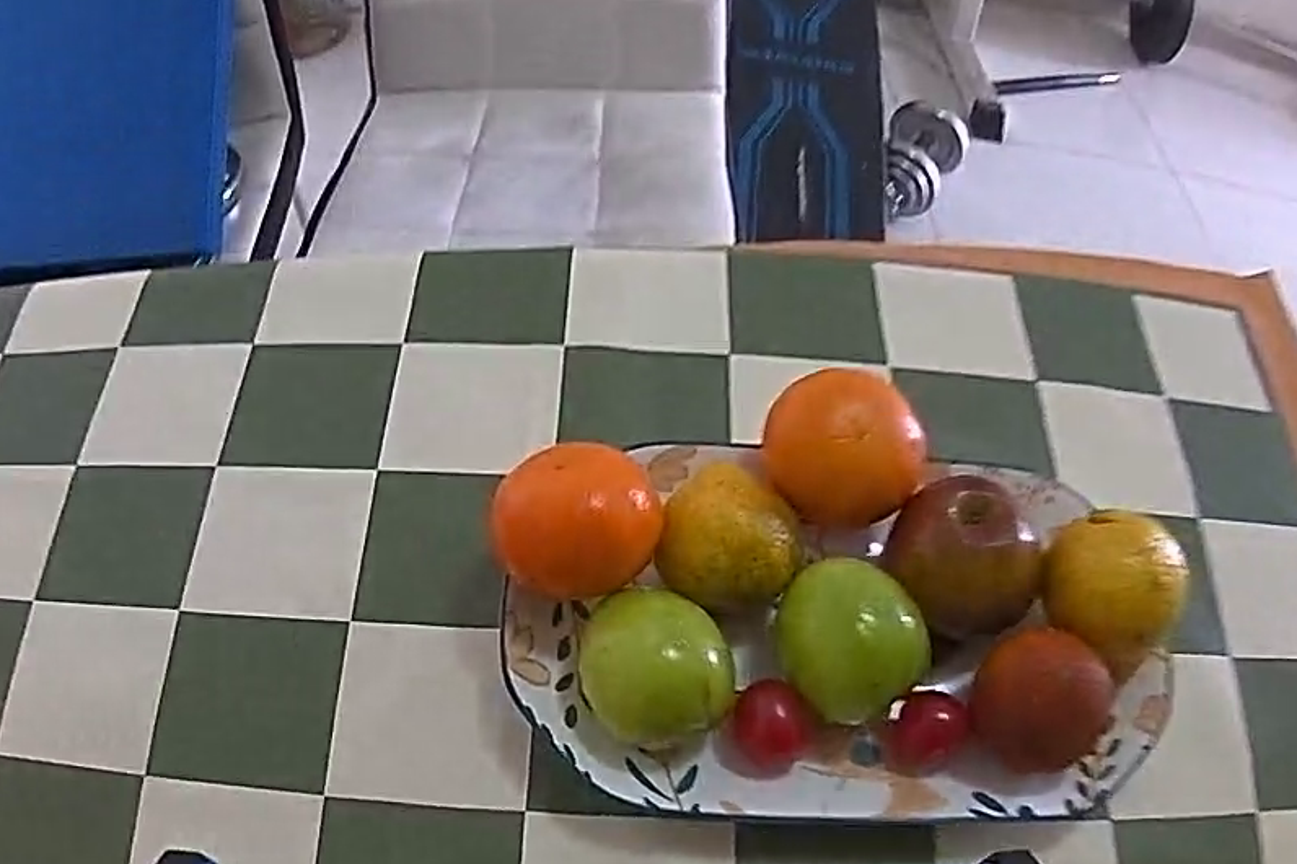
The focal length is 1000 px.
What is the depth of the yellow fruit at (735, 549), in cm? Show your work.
Actual size ≈ 5.3 cm
Opposite edges: (670, 499), (785, 588)
Size in pixels = √((785 − 670)² + (588 − 499)²) = 145 px
Depth = focal length × actual size / size in pixels = 1000 × 5.3 / 145 = 36.6 cm
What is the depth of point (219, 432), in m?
0.453
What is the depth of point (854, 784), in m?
0.358
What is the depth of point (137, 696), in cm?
39.1
